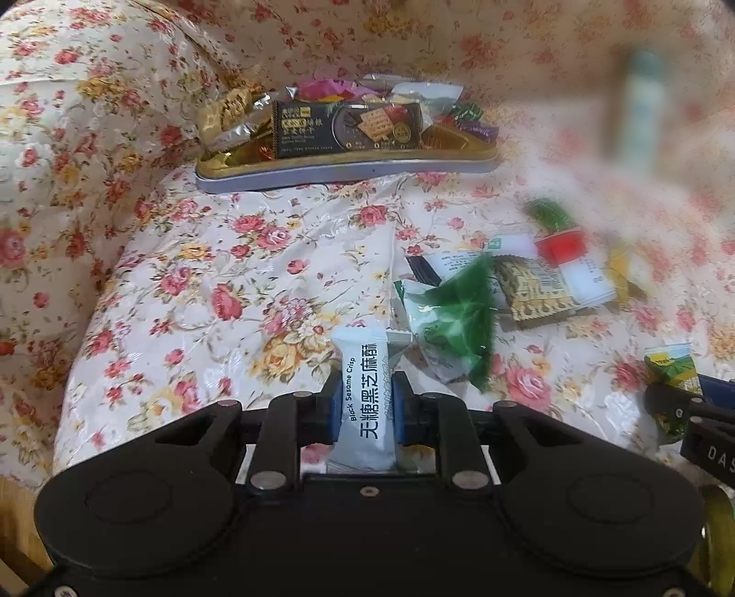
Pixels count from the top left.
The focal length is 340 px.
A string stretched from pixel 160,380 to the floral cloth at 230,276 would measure 9.1 cm.
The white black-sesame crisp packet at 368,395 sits 12.9 cm from the camera.
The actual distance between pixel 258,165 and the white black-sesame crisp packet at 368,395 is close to 24.3 cm.
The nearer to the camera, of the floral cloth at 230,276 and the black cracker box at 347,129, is the floral cloth.
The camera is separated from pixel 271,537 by 4.5 cm.
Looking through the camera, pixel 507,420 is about 8.4 cm away.
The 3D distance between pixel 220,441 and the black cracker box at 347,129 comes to 28.1 cm.
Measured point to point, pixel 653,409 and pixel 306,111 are 36.0 cm apart.
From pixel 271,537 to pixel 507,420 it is 6.6 cm.
